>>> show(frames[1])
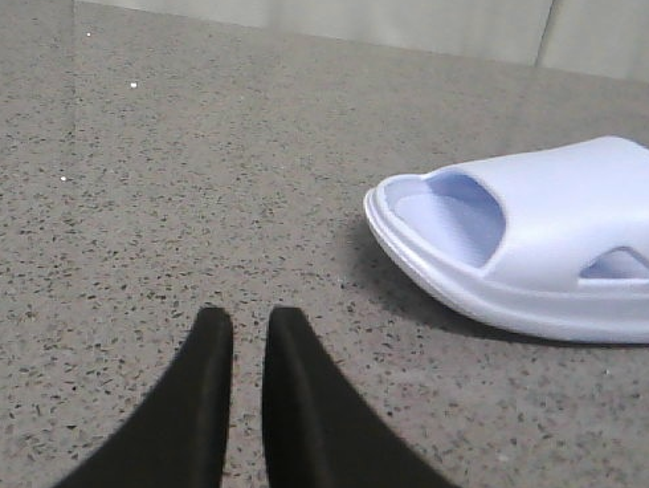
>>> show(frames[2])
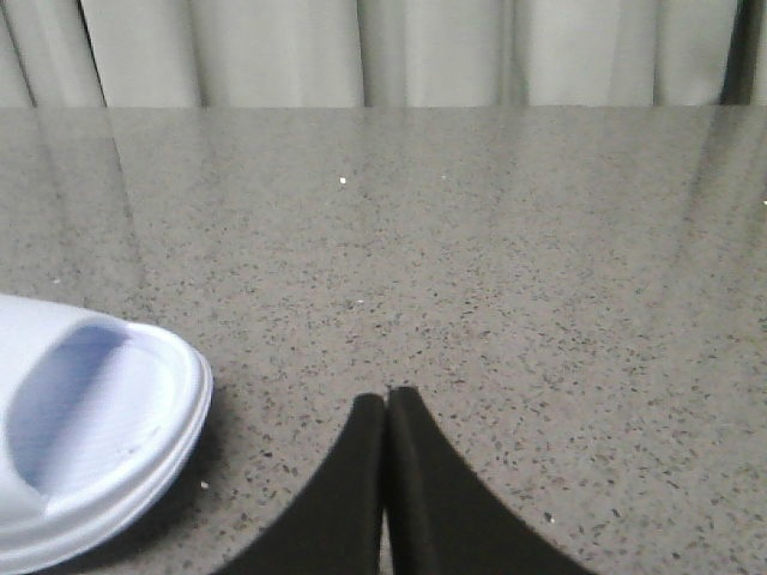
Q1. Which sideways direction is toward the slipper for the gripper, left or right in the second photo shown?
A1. Left

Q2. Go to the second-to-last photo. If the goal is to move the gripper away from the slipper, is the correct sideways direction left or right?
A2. Left

